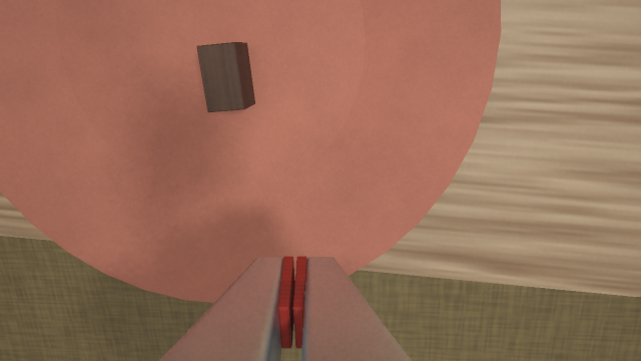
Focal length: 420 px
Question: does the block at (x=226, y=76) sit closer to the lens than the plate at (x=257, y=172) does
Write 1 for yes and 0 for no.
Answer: 1

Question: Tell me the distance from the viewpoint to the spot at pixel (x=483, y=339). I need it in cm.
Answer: 24.4 centimetres

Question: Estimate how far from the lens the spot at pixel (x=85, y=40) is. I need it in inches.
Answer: 8.2 inches

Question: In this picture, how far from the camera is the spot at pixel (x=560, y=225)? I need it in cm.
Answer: 21.8 centimetres

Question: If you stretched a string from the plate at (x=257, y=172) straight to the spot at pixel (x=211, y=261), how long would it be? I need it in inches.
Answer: 2.2 inches

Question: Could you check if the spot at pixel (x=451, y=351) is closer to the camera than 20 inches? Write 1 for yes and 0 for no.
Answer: 1

